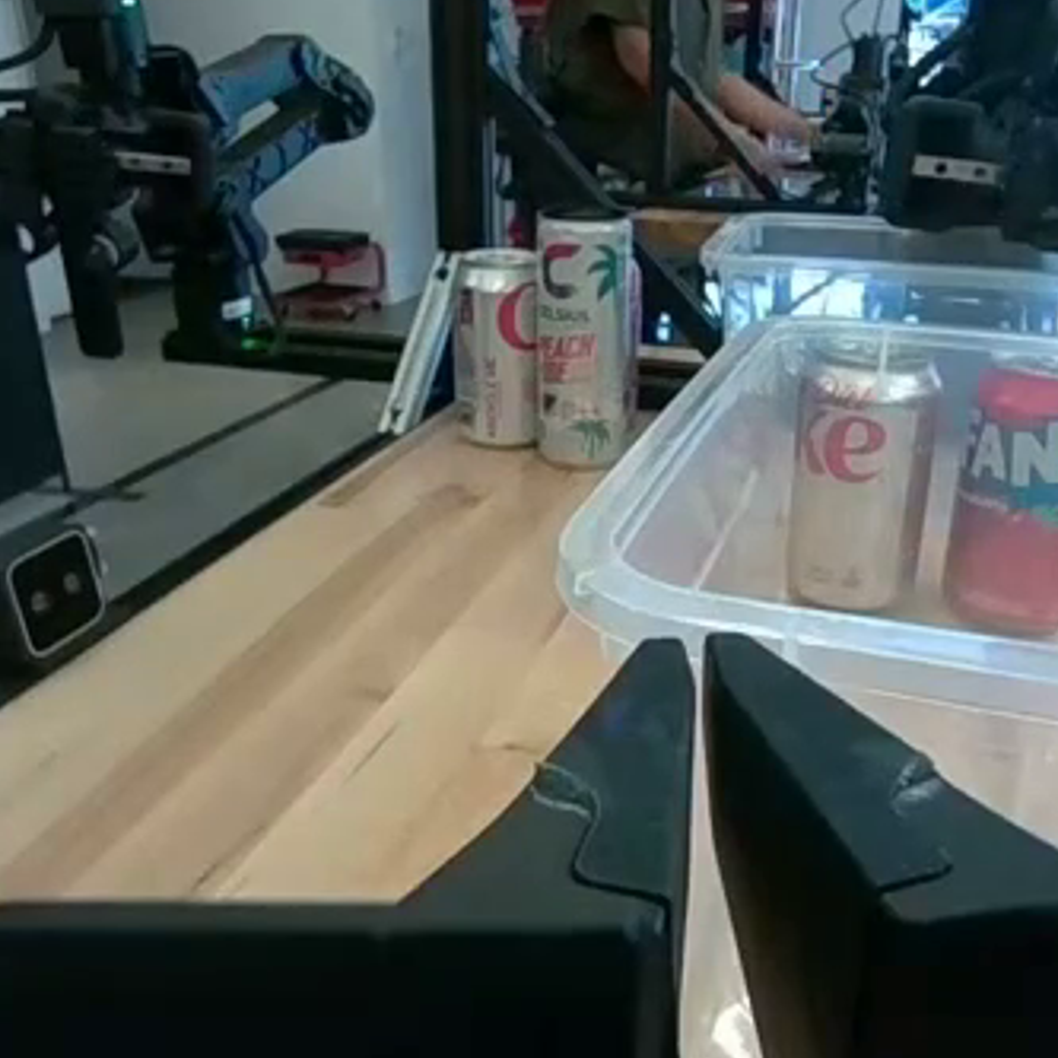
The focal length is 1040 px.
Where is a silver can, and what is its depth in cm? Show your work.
Location: (500, 281)
Edge pixels: (497, 252), (497, 446)
Size in the image = 446 - 252 = 194 px
Physical size ~ 12.4 cm
Distance = focal length * physical size / size in the image = 1040 * 12.4 / 194 = 66.5 cm
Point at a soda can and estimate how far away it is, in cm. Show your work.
Location: (592, 287)
Edge pixels: (589, 211), (589, 465)
Size in the image = 465 - 211 = 254 px
Physical size ~ 15.5 cm
Distance = focal length * physical size / size in the image = 1040 * 15.5 / 254 = 63.5 cm
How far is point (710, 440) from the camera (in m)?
0.297
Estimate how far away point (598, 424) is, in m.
0.652
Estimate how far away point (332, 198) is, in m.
4.321
